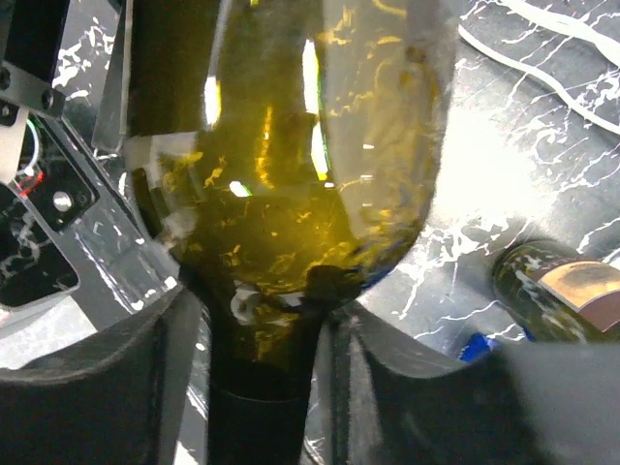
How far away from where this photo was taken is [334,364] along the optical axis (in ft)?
0.34

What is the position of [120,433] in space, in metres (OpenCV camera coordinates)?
(-0.033, 0.035, 0.070)

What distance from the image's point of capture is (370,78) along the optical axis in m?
0.09

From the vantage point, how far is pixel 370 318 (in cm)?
10.4

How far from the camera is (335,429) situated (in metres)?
0.10

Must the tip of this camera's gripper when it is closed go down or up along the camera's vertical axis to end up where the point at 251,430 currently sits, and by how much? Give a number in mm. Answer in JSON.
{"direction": "down", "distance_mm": 38}

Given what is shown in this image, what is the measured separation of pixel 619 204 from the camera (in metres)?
0.36

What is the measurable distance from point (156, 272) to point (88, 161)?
0.14m

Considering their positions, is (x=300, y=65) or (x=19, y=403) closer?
(x=19, y=403)

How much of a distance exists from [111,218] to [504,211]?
0.38 meters

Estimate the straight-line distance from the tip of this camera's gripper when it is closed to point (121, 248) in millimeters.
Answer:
340

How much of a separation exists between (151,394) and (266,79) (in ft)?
0.23

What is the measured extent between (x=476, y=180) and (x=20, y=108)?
1.109ft

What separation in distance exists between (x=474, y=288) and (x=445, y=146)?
128mm

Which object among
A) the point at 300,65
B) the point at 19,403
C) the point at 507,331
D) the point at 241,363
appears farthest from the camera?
the point at 507,331

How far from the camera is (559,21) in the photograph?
33.9 centimetres

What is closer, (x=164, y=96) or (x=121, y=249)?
(x=164, y=96)

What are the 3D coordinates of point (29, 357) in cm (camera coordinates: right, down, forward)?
(-34.1, 15.3, 48.1)

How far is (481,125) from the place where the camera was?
1.184 feet

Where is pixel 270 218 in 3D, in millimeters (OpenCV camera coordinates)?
(-9, -3, 92)

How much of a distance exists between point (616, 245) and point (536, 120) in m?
0.12

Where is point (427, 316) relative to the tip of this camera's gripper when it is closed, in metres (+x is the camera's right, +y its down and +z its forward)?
(0.127, 0.058, 0.248)

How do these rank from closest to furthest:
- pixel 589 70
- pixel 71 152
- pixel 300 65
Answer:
pixel 300 65, pixel 589 70, pixel 71 152

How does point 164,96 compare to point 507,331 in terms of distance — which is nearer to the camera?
point 164,96

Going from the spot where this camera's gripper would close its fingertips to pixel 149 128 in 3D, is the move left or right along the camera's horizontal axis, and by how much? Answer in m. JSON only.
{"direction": "left", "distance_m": 0.017}

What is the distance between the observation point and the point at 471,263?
0.38 m

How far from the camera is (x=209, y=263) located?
0.322 feet
